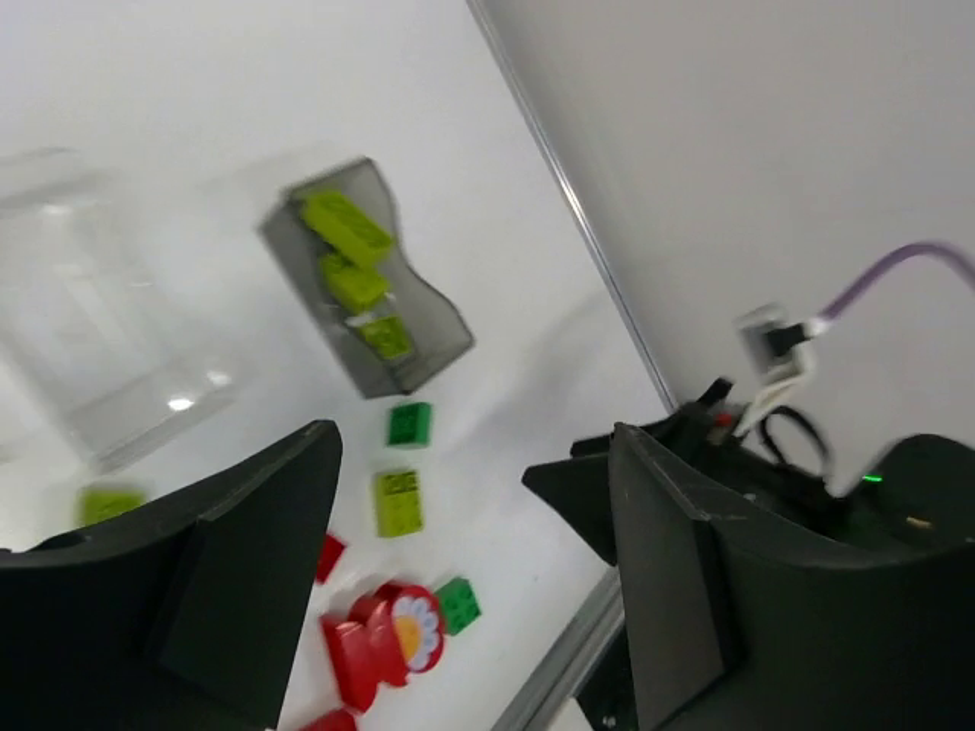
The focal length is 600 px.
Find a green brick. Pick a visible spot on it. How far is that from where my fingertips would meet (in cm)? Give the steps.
Where the fingertips would meet: at (463, 438), depth: about 14.9 cm
Green brick: at (459, 602), depth: about 47.0 cm
Ahead = object depth - fingertip depth = 47.0 - 14.9 = 32.1 cm
Right of the fingertips: about -1.6 cm
Down from the fingertips: about 16.5 cm
Total distance = sqrt(ahead^2 + right^2 + down^2) = sqrt(32.1^2 + (-1.6)^2 + 16.5^2) = 36.1 cm
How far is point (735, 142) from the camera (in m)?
0.585
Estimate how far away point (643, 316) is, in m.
0.757
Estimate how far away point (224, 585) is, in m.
0.090
